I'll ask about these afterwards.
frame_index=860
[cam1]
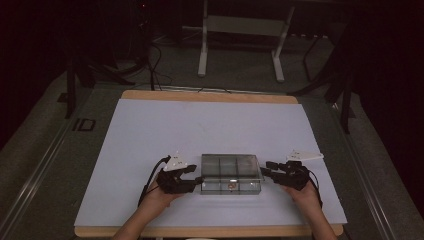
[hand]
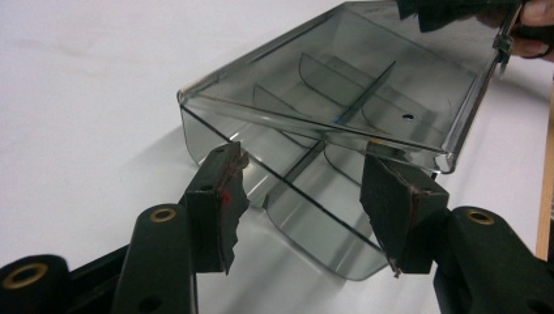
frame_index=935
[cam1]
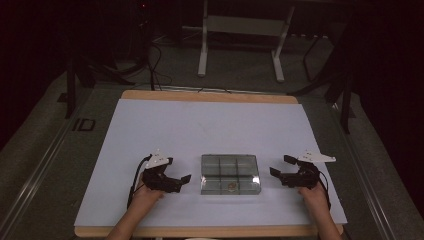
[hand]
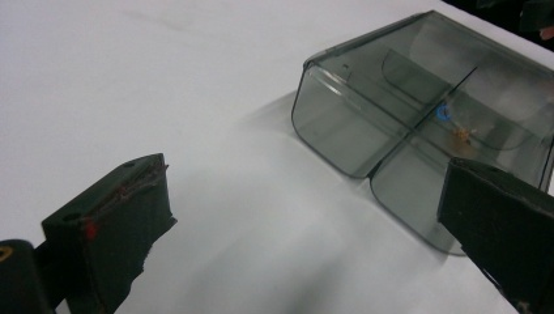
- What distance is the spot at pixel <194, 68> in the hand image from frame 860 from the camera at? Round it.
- roughly 0.23 meters
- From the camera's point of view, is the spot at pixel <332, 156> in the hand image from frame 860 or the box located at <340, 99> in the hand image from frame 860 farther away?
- the box located at <340, 99> in the hand image from frame 860
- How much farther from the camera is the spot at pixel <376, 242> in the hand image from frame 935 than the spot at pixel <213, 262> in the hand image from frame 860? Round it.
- 0.06 meters
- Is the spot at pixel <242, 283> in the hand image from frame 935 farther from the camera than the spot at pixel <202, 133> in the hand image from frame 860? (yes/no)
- no
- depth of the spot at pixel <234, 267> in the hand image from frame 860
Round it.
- roughly 0.14 meters
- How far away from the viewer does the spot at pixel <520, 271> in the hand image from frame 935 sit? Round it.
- roughly 0.07 meters
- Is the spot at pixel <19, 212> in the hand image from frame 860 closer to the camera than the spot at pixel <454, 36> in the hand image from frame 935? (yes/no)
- yes
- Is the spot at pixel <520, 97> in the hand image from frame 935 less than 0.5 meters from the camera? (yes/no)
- yes
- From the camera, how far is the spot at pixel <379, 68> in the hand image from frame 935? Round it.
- roughly 0.24 meters
